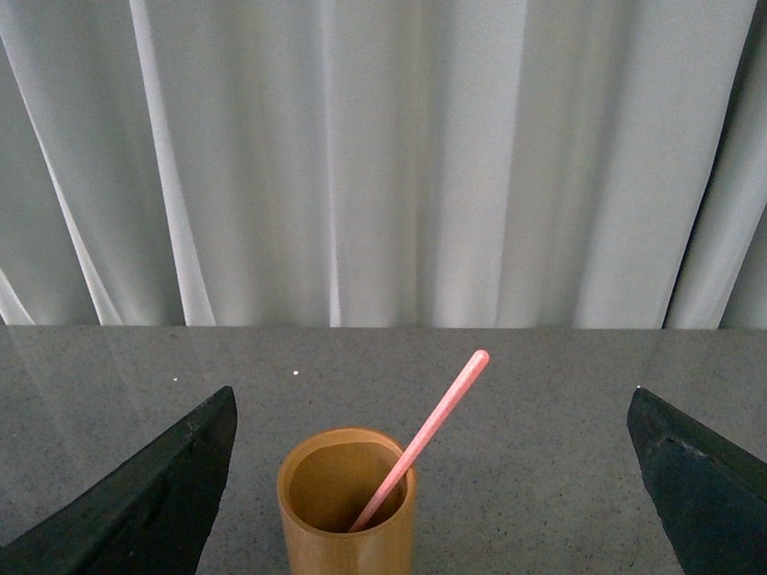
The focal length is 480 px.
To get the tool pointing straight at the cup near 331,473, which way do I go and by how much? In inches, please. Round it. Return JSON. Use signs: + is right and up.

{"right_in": -2, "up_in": -8}

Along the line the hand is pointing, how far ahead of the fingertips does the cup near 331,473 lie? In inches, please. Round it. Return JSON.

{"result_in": 5}

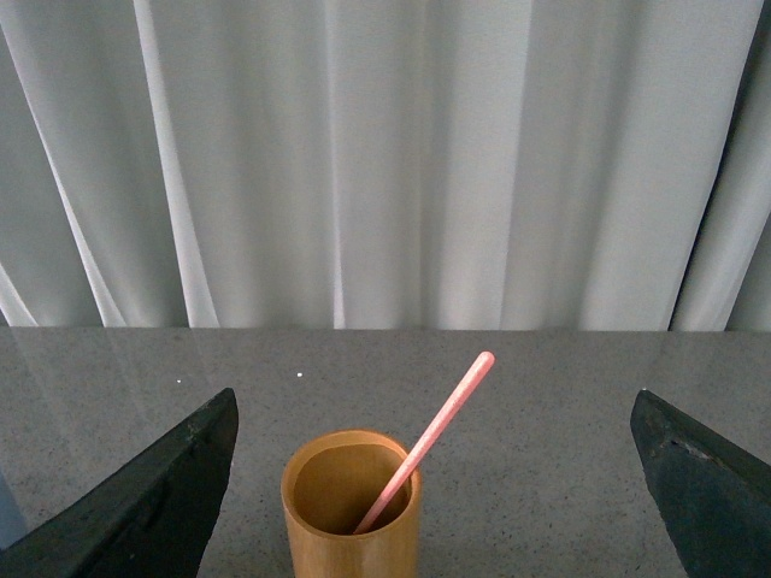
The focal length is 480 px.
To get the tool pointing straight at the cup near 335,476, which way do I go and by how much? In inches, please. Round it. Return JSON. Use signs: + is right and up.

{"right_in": -2, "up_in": -8}

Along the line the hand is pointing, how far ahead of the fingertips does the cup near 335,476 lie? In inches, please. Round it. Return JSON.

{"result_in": 5}

